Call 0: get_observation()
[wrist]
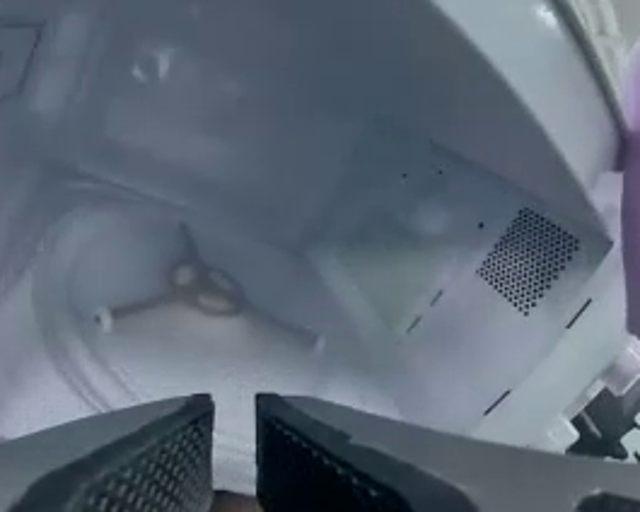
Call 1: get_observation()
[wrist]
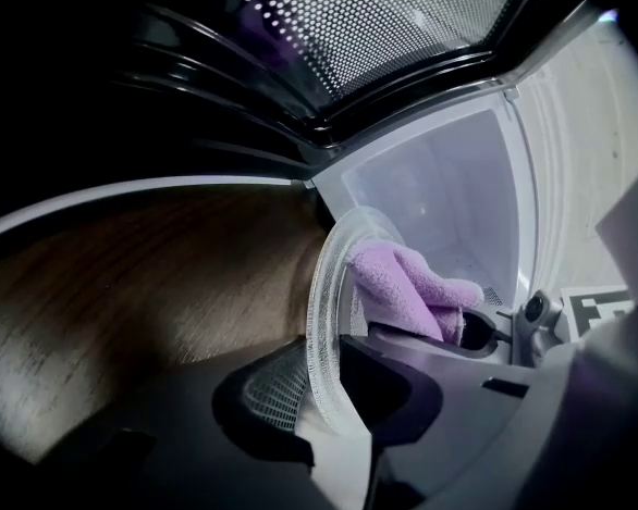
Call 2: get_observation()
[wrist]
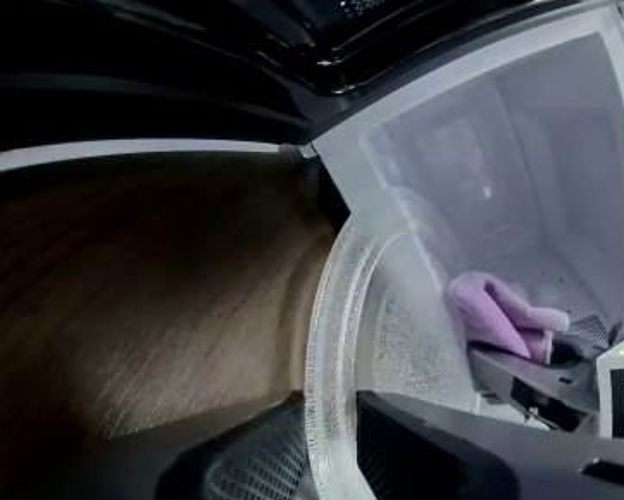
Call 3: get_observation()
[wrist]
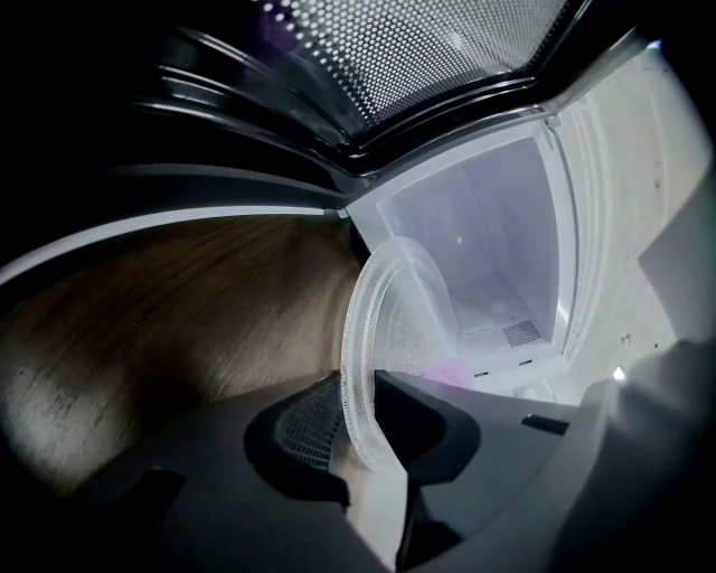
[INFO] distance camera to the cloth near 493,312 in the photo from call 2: 6.7 inches
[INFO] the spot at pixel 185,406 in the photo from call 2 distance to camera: 2.8 inches
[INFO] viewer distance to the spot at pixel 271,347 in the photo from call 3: 3.2 inches
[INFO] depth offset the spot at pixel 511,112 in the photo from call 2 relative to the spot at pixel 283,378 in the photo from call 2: 7.1 inches
